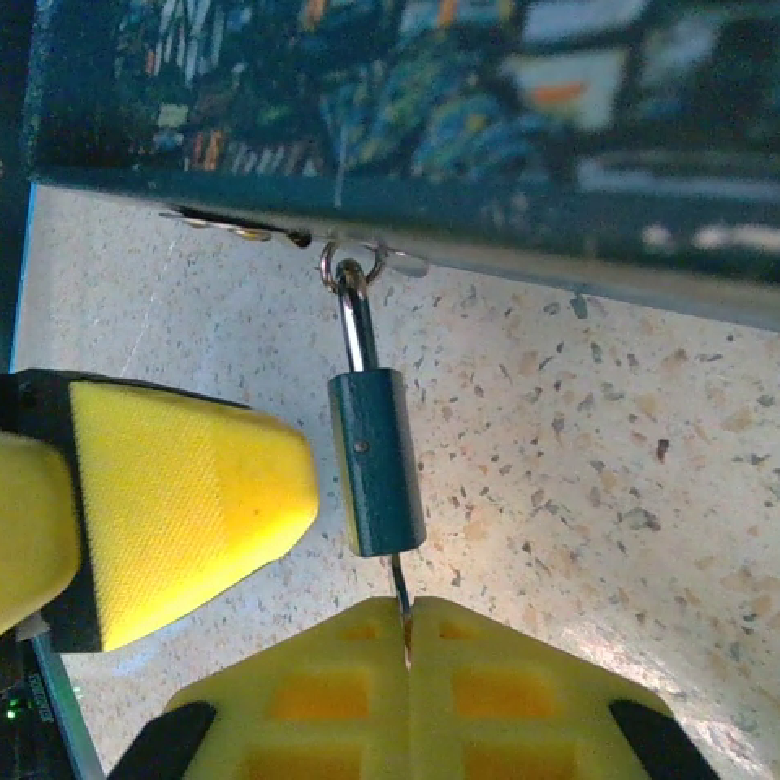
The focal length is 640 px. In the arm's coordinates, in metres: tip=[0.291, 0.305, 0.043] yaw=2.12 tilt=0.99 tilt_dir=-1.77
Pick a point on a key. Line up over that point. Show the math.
Key: at (402, 603)
Where the gripper would land: (549, 604)
Error right in the picture ≈ 0.004 m
Error up in the picture ≈ 0.006 m
Picture right, in the arm's axes = (cos(yaw), sin(yaw)) = (cos(2.12), sin(2.12)) = (-0.522, 0.853)
Picture up, in the arm's axes = (-sin(yaw), cos(yaw)) = (-0.853, -0.522)
Move = error right * picture right + error up * picture up = 0.004 * (-0.522, 0.853) + 0.006 * (-0.853, -0.522) = (-0.007, 0.000) m
New position = tip + move = (0.291, 0.305) + (-0.007, 0.000) = (0.284, 0.305) m
Length of the move = sqrt((-0.007)^2 + 0.000^2) = 0.007 m
Lined up before the move (within 0.02 m)? 0.007 < 0.02, so yes
